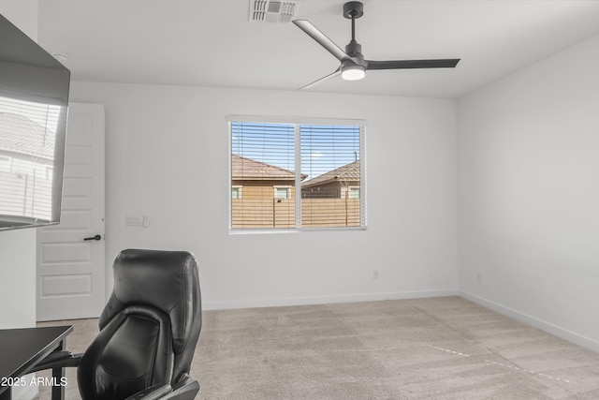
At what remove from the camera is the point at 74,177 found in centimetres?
397

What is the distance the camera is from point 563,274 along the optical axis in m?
3.41

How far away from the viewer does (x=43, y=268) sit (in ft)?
12.8

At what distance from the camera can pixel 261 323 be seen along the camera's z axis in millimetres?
3818

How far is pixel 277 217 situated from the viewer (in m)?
4.62

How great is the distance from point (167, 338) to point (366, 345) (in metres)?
2.21

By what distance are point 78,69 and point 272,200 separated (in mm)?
2511

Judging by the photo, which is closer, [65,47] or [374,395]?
[374,395]

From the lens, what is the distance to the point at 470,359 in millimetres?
2941

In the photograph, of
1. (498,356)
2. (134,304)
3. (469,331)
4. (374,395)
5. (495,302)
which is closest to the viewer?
(134,304)

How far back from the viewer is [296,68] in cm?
378

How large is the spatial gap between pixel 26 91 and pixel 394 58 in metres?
2.99

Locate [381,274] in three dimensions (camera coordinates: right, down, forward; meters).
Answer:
(1.07, 0.97, 4.75)

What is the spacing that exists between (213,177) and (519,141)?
3.45m

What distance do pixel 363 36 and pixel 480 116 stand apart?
226cm

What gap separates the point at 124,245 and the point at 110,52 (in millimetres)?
2068

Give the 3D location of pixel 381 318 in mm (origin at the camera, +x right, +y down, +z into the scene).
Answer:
(892, 1295, 3965)

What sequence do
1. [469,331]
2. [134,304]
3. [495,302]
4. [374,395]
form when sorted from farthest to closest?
[495,302], [469,331], [374,395], [134,304]

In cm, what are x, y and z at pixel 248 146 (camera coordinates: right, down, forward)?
(-64, -67, 454)

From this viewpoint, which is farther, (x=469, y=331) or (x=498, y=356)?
(x=469, y=331)

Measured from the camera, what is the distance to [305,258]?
4.58 metres

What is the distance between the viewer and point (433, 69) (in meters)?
3.82

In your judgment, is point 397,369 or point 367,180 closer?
point 397,369
